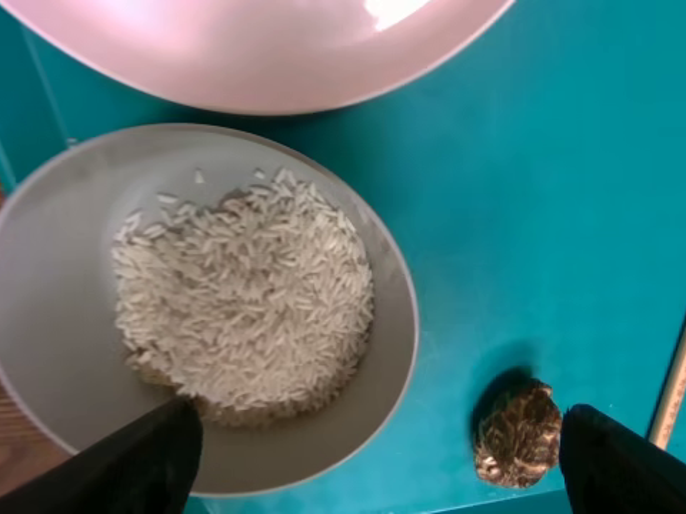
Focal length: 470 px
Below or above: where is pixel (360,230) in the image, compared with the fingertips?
above
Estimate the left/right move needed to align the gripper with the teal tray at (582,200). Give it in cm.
right 7.7
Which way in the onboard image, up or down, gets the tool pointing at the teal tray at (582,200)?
up
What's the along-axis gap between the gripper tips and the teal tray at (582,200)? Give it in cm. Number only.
9.9
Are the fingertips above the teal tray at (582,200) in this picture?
no
